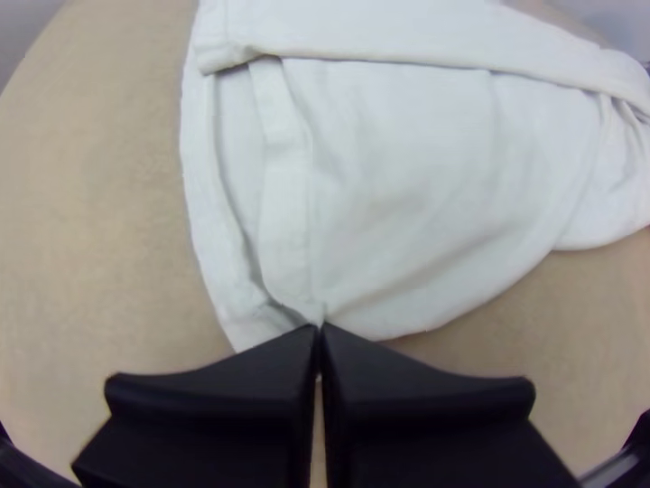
measured depth of the t-shirt at pixel (431, 180): 14.6 cm
extra depth of the spot at (542, 145) over the spot at (51, 239): 3.8 cm
3D dist the t-shirt at pixel (431, 180) to the spot at (542, 145): 10.3 cm
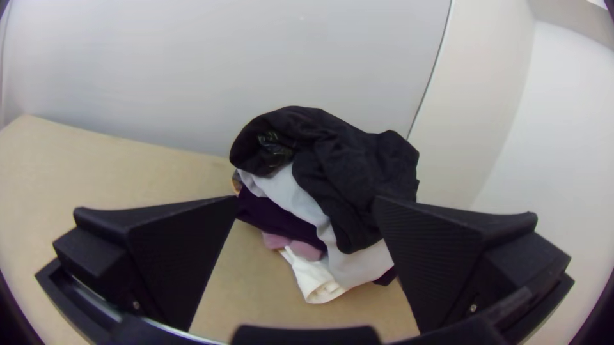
measured depth of the spot at (457, 37): 58.1 cm
extra depth of the spot at (258, 199) over the spot at (423, 218): 24.3 cm
3D dist the spot at (263, 295) to the bunched black garment at pixel (345, 172): 19.6 cm
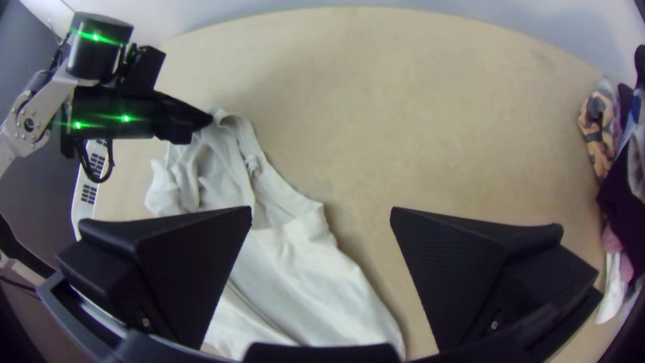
measured depth of the spot at (481, 96): 20.3 cm
extra depth of the spot at (242, 275) over the spot at (492, 165): 4.0 cm
3D dist the shirt at pixel (296, 289) to the spot at (348, 105): 20.1 cm
